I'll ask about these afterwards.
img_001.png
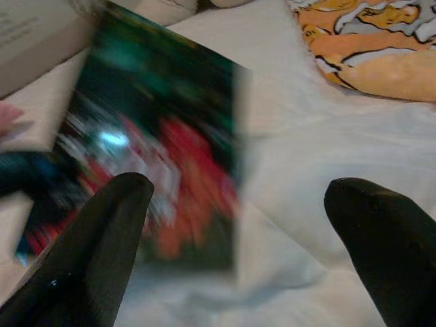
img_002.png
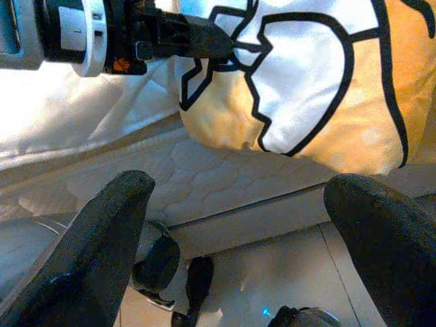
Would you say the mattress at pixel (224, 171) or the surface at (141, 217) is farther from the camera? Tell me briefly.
The mattress at pixel (224, 171), by depth.
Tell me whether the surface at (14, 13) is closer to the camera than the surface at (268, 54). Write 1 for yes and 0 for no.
1
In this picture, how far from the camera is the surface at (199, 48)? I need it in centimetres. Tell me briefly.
21.7 cm or so.
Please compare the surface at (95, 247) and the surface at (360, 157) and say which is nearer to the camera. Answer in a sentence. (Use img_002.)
The surface at (95, 247) sits closer.
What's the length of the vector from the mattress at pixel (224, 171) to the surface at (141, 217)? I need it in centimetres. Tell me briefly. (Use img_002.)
Approximately 28.1 cm.
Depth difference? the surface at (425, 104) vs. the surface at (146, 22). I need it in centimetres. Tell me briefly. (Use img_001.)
Roughly 5.2 cm.
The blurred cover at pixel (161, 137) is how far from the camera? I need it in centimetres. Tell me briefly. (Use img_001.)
Approximately 21.7 cm.
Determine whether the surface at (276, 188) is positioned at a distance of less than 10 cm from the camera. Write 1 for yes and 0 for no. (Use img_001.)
0
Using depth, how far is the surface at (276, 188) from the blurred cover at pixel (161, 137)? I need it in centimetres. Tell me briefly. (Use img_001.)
roughly 12.4 cm
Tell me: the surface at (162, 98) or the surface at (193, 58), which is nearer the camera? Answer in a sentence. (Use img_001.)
The nearer one is the surface at (162, 98).
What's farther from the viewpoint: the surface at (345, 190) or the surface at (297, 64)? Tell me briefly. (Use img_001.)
The surface at (297, 64), I'd say.
